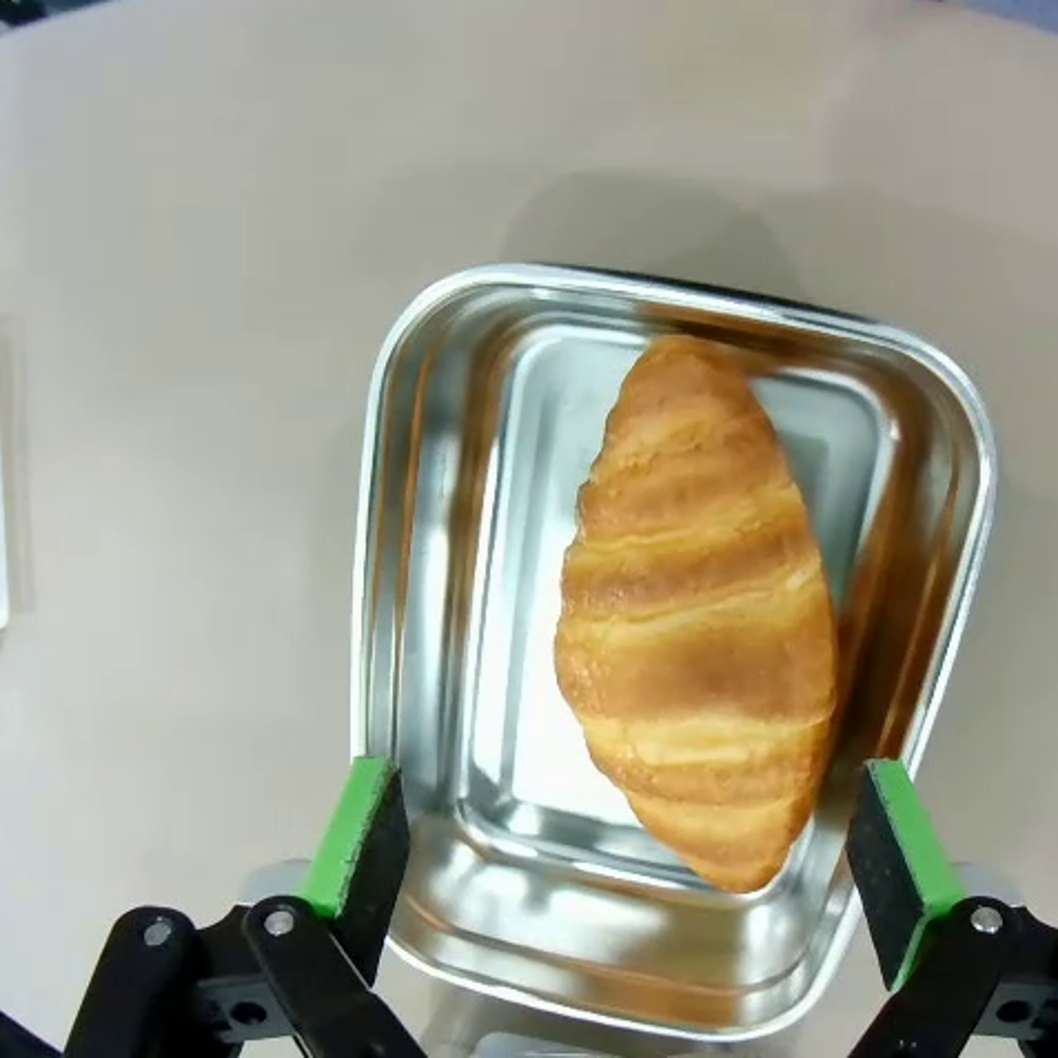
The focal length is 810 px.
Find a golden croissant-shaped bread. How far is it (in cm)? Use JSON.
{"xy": [693, 648], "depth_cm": 17.2}
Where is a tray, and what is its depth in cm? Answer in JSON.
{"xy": [540, 901], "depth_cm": 22.6}
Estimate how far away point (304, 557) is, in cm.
23.4
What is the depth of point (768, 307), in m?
0.143
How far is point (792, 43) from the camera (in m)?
0.174
